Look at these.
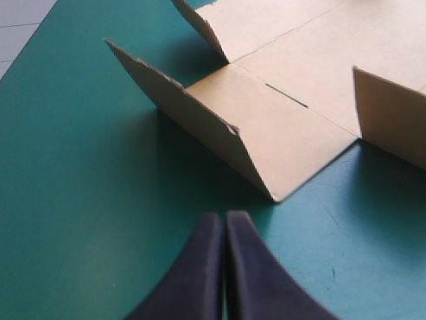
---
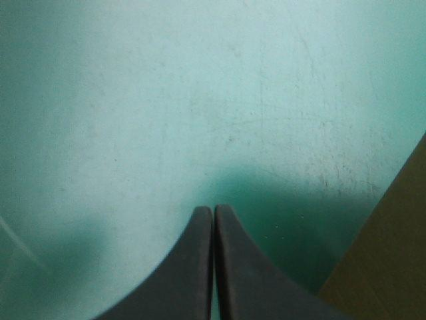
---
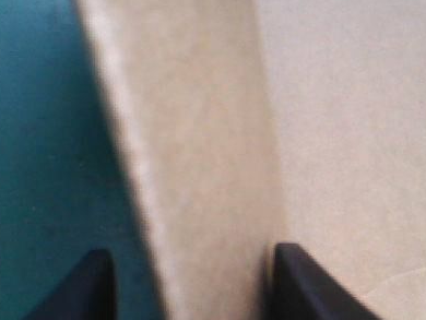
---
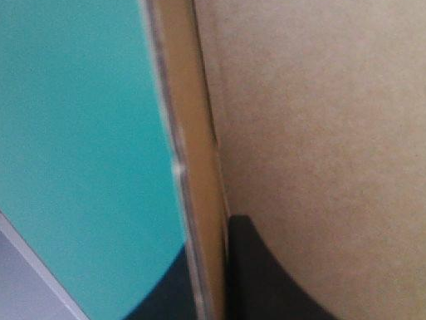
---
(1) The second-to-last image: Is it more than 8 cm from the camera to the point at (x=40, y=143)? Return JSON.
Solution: {"result": true}
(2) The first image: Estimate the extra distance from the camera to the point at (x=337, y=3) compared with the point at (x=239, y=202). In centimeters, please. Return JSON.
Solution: {"result_cm": 21.6}
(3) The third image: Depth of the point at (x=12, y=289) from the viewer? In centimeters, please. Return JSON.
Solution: {"result_cm": 18.7}
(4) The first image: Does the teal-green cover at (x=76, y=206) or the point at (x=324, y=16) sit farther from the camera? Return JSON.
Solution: {"result": "point at (x=324, y=16)"}
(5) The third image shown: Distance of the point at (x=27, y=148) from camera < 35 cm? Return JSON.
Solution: {"result": true}
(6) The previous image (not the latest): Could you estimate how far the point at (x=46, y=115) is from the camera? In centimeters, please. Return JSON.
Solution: {"result_cm": 17.5}
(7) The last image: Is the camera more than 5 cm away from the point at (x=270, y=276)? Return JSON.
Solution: {"result": true}
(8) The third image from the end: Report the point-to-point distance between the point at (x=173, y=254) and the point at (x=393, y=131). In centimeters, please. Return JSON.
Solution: {"result_cm": 36.5}
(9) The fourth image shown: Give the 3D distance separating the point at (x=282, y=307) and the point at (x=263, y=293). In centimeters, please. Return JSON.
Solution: {"result_cm": 0.6}
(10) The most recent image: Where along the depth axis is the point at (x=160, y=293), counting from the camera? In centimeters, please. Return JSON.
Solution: {"result_cm": 8.0}
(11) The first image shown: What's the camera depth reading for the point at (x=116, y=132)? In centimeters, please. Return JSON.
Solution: {"result_cm": 42.6}
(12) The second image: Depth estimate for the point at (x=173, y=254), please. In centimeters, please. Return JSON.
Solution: {"result_cm": 8.4}
